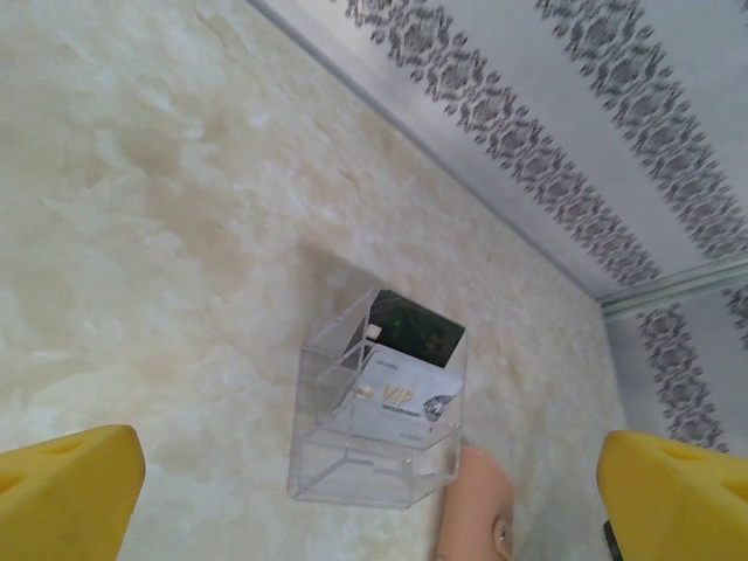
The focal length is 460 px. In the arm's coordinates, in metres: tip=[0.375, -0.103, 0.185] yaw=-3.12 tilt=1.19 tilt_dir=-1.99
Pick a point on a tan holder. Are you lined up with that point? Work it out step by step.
Tan holder: pixel (473, 514)
Going straight down, the gripper lands at: (82, 505)
Gap right in the picture ~ 0.258 m
Gap up in the picture ~ 0.010 m
Picture right, in the arm's axes = (cos(yaw), sin(yaw)) = (cos(-3.12), sin(-3.12)) = (-1.000, -0.022)
Picture up, in the arm's axes = (-sin(yaw), cos(yaw)) = (0.022, -1.000)
Move = gap right * picture right + gap up * picture up = 0.258 * (-1.000, -0.022) + 0.010 * (0.022, -1.000) = (-0.258, -0.016) m
New position = tip + move = (0.375, -0.103) + (-0.258, -0.016) = (0.117, -0.119) m
Length of the move = sqrt((-0.258)**2 + (-0.016)**2) = 0.258 m
Lined up (within 0.02 m)? 0.258 >= 0.02, so no
